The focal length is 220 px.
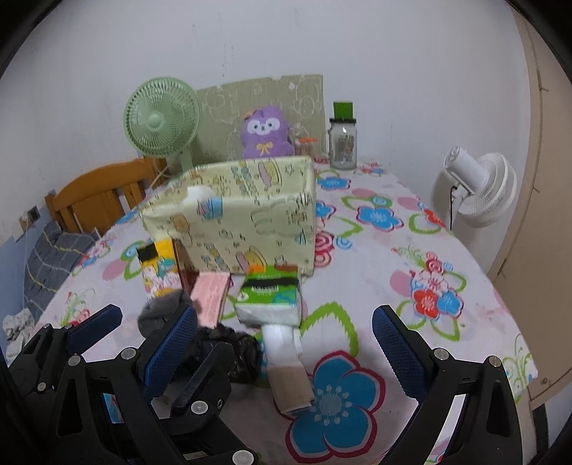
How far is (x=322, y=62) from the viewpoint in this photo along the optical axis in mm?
486

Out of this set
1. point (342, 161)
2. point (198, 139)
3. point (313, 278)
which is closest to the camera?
point (313, 278)

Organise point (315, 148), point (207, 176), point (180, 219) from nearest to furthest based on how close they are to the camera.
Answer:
point (180, 219) < point (207, 176) < point (315, 148)

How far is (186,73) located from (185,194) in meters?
0.54

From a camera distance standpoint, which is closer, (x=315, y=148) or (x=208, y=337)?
(x=208, y=337)

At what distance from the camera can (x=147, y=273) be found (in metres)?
0.21

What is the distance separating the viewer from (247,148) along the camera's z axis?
1.813 ft

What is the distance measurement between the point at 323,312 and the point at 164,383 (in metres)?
0.16

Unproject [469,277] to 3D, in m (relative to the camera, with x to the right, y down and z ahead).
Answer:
(0.239, 0.041, 0.207)

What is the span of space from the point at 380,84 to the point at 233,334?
0.76 m

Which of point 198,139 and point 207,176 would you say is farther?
point 198,139

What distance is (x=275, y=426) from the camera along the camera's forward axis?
0.391ft

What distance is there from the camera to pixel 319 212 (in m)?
0.36

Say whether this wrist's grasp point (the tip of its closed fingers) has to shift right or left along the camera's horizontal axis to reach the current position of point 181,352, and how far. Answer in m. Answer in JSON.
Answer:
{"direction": "left", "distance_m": 0.049}

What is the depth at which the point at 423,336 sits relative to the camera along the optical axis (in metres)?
0.16

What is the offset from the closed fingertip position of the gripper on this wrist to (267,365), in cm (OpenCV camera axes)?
(-1.3, 5.4, 1.8)

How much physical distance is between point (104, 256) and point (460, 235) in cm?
131.9

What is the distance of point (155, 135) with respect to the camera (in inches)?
16.43

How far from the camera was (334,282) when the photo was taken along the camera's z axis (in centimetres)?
23.4

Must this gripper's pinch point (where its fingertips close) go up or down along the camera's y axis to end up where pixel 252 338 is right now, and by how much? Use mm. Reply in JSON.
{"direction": "down", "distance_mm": 38}

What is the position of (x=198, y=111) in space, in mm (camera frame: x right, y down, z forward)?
(-204, -316, 424)

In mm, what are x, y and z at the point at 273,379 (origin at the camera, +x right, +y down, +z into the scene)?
(-8, 97, 138)

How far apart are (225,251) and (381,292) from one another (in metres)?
0.17

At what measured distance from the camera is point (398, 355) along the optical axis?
77mm

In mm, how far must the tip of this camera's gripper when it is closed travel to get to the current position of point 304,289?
105

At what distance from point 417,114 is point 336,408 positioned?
81.5cm

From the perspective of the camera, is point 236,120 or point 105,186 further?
point 105,186
